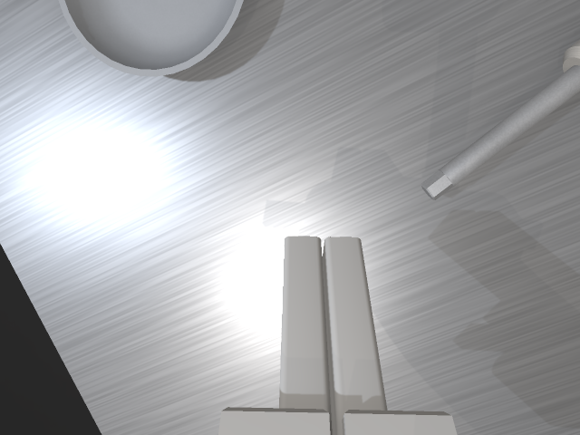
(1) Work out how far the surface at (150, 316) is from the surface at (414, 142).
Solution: About 6.6 inches
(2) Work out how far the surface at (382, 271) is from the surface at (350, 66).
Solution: About 4.0 inches
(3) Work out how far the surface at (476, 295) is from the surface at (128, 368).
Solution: About 7.6 inches
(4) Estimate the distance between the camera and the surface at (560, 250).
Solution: About 7.0 inches
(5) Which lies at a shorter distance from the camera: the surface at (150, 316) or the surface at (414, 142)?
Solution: The surface at (414, 142)
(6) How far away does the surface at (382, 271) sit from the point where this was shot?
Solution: About 7.4 inches
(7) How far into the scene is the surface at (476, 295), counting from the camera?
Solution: About 7.3 inches
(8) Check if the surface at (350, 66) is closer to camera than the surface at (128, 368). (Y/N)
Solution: Y
